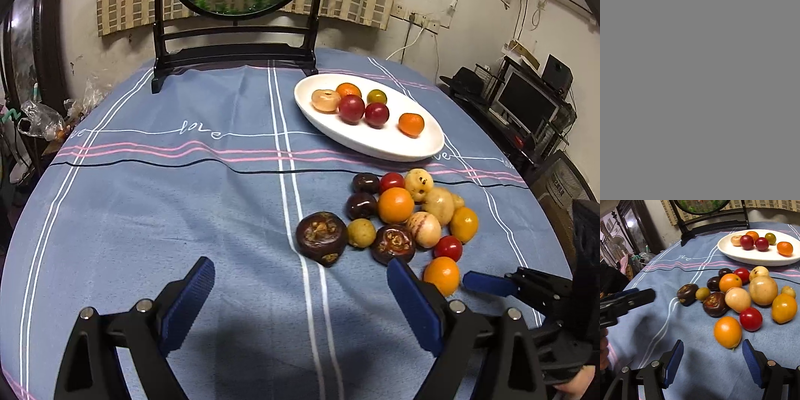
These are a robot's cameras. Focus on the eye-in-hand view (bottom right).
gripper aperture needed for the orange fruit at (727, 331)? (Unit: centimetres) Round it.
roughly 4 centimetres
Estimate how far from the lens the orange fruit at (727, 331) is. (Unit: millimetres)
It's roughly 124 millimetres from the lens.
